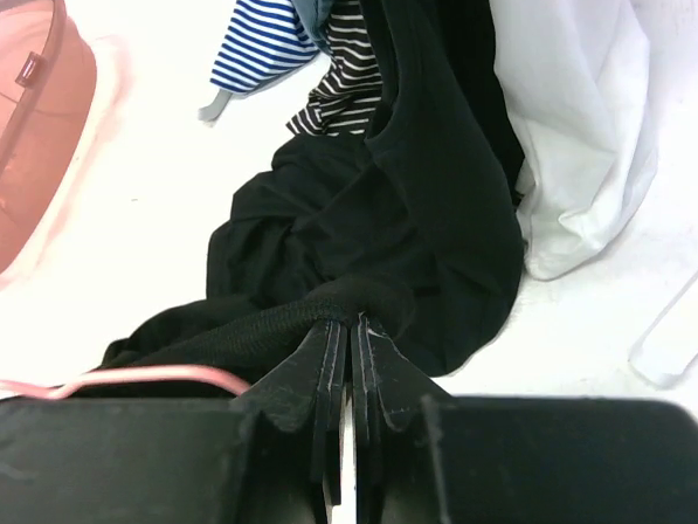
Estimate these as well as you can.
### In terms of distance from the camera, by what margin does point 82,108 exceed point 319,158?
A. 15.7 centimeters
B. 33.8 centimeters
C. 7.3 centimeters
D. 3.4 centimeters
A.

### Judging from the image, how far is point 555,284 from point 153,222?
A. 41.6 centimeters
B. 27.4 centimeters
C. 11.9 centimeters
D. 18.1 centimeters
A.

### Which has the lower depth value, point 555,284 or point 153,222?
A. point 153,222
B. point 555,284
B.

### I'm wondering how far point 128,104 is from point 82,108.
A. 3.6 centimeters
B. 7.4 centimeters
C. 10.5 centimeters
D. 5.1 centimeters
D.

